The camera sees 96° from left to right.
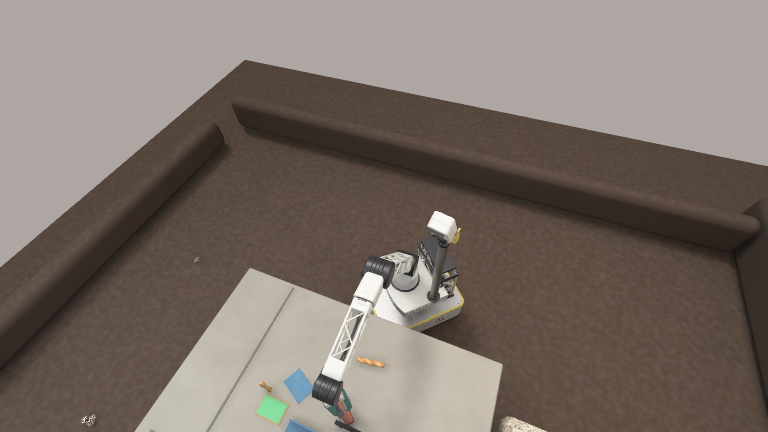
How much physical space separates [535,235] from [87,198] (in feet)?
15.078

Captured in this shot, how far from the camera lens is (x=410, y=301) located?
232.8 centimetres

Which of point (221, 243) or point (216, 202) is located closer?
point (221, 243)

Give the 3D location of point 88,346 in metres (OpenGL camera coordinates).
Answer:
(-2.333, -1.031, -2.749)

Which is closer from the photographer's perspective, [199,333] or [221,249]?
[199,333]

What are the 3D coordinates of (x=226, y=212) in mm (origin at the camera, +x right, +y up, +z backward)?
(-1593, 35, -3521)

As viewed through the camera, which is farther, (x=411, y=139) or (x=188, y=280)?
(x=411, y=139)

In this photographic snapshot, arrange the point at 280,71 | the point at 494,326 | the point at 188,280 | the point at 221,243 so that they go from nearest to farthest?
the point at 494,326
the point at 188,280
the point at 221,243
the point at 280,71

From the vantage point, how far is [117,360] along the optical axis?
267.7 cm

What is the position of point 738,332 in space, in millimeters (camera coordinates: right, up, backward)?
(2700, -887, -2652)

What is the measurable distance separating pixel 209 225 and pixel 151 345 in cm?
116.0

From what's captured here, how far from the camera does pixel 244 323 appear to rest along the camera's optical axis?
1996mm

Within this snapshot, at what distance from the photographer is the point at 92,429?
240.3 cm

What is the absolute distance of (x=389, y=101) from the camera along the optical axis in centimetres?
455.5

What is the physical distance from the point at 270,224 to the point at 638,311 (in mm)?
3276

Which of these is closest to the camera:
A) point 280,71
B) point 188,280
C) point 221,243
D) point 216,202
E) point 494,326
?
point 494,326

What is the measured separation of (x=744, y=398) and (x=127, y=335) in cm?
455.7

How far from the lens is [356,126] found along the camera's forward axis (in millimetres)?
3647

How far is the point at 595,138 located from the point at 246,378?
13.807ft

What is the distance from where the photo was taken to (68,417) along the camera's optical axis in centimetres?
245.2

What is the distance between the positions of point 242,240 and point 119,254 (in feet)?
3.738

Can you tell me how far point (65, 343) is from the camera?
9.086 feet

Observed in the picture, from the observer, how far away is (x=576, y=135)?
4043 mm
